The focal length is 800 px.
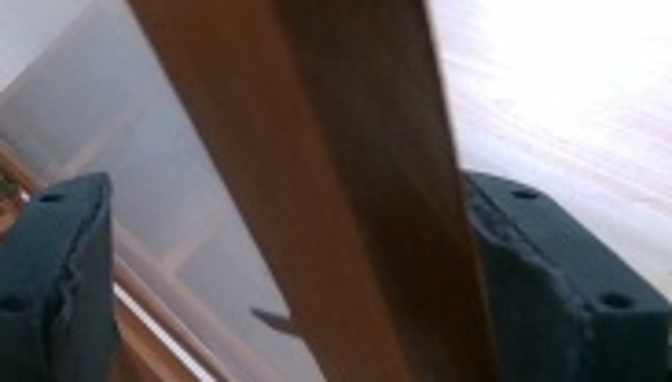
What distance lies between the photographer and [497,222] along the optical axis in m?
0.096

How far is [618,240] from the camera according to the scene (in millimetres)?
289

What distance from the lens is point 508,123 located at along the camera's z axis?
340 mm

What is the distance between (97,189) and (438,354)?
0.180ft

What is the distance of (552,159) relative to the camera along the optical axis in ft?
1.054

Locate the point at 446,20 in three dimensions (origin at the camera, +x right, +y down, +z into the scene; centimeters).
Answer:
(5.1, -8.3, 40.0)

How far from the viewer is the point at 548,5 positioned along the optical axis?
0.395 metres

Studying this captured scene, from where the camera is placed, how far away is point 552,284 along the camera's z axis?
0.083 metres

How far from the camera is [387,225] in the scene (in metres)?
0.058

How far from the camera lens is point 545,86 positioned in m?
0.353

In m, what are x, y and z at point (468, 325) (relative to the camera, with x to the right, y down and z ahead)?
(0.011, 0.012, 0.073)

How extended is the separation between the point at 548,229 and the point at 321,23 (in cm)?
5.4

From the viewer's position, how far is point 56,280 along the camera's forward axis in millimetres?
77

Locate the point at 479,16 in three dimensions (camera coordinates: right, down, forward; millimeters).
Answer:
(66, -84, 397)
